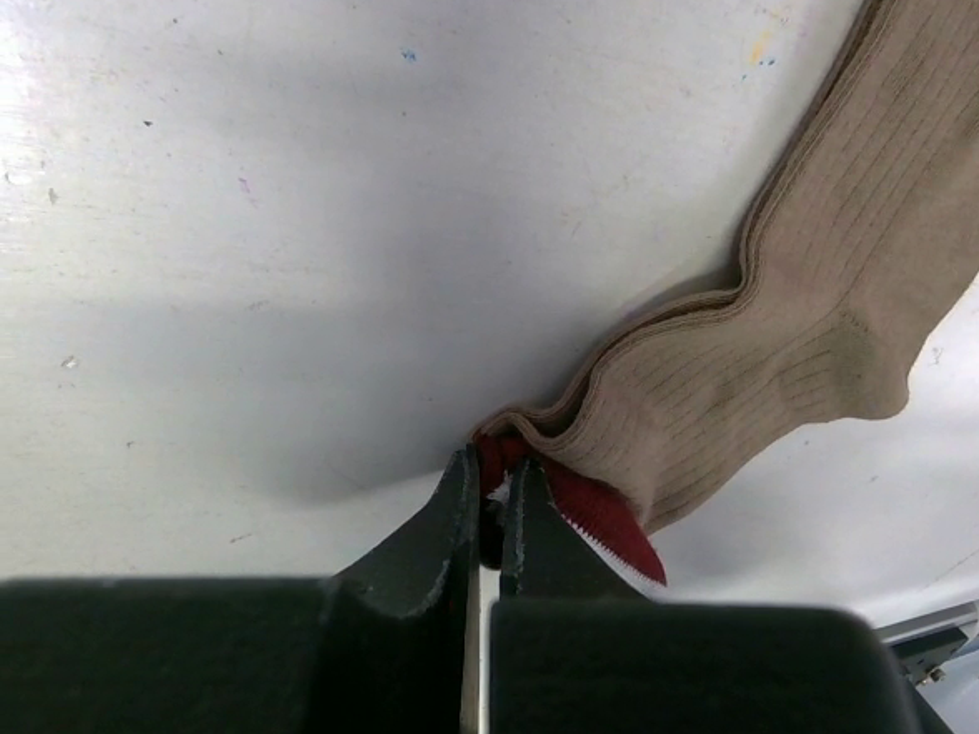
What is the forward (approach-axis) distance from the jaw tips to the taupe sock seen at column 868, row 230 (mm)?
Depth-wise, along the approach, the taupe sock seen at column 868, row 230 lies in front of the fingers by 48 mm.
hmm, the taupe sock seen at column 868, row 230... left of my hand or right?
The lateral correction needed for the taupe sock seen at column 868, row 230 is to the right.
